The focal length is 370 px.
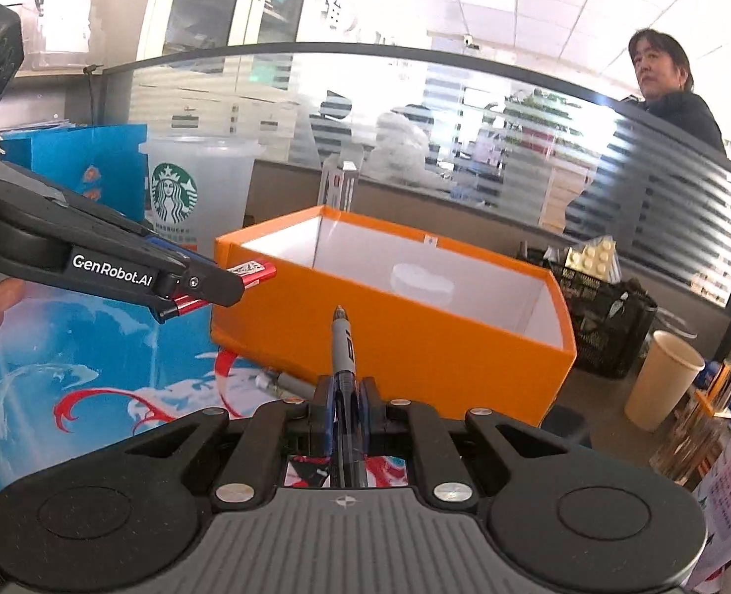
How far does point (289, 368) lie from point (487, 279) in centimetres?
24.0

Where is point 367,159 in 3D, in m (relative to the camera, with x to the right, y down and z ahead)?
(0.005, -0.210, 0.542)

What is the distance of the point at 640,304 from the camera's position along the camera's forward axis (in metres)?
0.374

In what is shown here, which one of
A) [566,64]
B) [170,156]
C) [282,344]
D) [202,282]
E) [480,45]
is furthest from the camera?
[480,45]

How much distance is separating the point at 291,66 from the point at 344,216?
0.318 m

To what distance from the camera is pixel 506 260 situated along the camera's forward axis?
38.8cm

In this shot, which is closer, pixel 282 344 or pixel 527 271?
pixel 282 344

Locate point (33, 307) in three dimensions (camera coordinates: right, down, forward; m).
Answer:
(-0.372, 0.012, 0.291)

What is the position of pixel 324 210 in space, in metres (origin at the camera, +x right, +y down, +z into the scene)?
(-0.050, -0.106, 0.446)

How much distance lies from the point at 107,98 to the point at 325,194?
2.474 ft

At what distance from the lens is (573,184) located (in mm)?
441

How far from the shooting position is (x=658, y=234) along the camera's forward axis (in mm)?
407

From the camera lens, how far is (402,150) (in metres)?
0.519

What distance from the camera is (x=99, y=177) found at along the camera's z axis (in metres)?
0.459

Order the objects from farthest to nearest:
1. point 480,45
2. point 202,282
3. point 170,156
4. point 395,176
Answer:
point 480,45, point 395,176, point 170,156, point 202,282

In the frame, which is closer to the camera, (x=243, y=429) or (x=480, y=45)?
(x=243, y=429)

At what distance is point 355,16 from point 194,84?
7.847ft

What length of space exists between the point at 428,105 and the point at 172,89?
55.5cm

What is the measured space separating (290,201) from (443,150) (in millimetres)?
266

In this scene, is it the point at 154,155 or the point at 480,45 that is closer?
the point at 154,155

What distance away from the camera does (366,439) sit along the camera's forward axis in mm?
92

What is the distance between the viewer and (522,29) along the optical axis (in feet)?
9.774

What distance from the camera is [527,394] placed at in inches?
8.86
